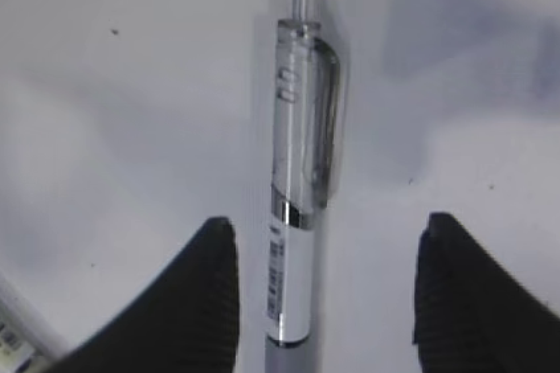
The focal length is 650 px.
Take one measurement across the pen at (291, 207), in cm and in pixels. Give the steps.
Real span ≈ 1.4 cm
Opposite edges: (271, 207), (323, 208)
Span in pixels = √((323 - 271)² + (208 - 207)²) = 52 px
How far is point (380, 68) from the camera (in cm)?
16.3
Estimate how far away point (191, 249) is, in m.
0.101
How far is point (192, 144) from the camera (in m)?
0.176
